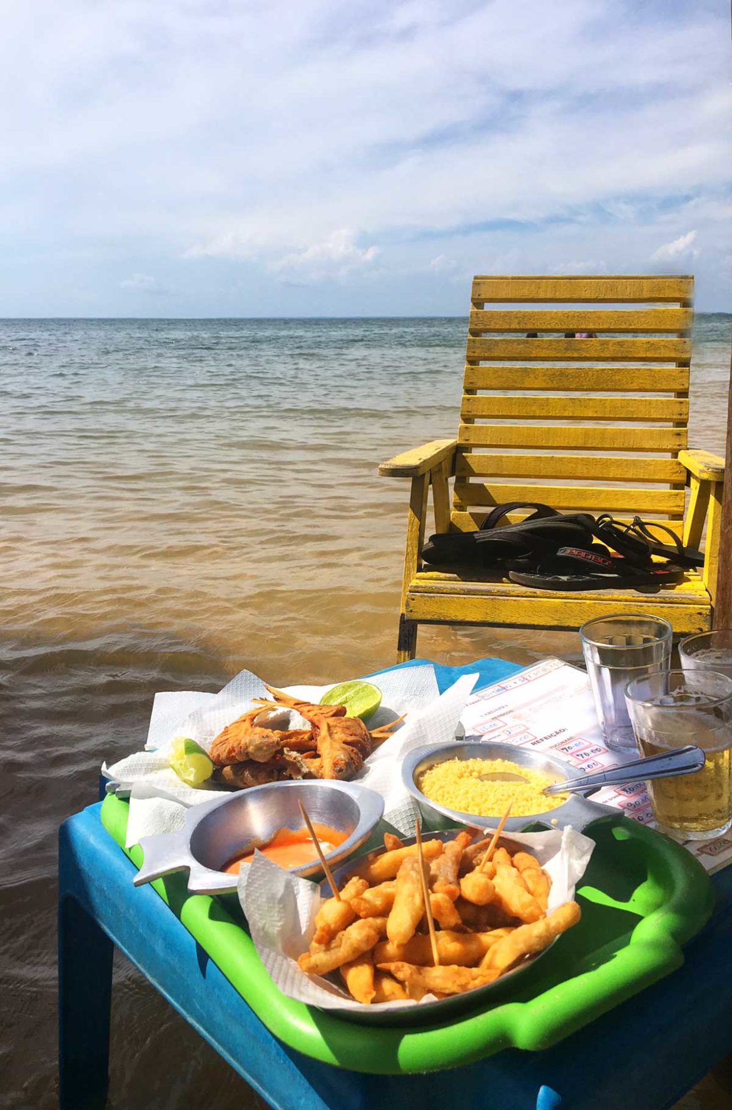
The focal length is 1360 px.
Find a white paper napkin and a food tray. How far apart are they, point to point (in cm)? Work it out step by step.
White paper napkin: at (301, 902), depth ≈ 83.9 cm
Food tray: at (541, 1004), depth ≈ 76.7 cm
Offset in the image plane ≈ 14.4 cm
Depth offset = 83.9 - 76.7 = 7.2 cm
Straight-line distance = sqrt(offset in the image plane^2 + depth offset^2) = sqrt(14.4^2 + 7.2^2) = 16.1 cm
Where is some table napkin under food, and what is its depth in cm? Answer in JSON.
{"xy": [239, 697], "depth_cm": 121.7}
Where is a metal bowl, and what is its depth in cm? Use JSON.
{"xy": [257, 828], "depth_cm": 97.2}
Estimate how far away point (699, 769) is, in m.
0.936
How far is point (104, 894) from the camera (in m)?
1.015
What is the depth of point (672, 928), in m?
0.831
